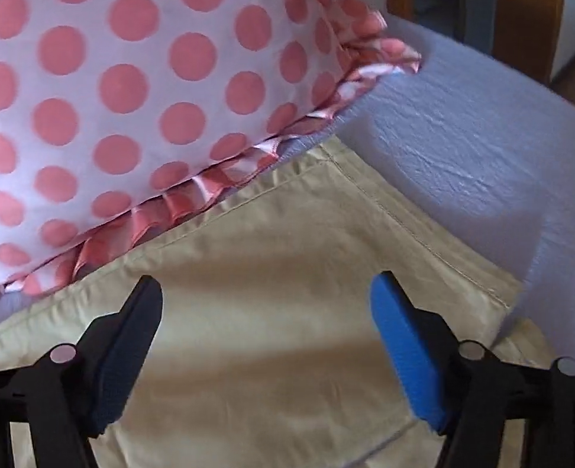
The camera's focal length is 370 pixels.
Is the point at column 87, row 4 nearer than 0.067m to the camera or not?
No.
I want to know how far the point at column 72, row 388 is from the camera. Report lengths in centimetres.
Approximately 6.6cm.
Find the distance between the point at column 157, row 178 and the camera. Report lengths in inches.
Approximately 8.6in.
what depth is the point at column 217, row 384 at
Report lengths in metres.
Approximately 0.172m.
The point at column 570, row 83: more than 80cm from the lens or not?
Yes.
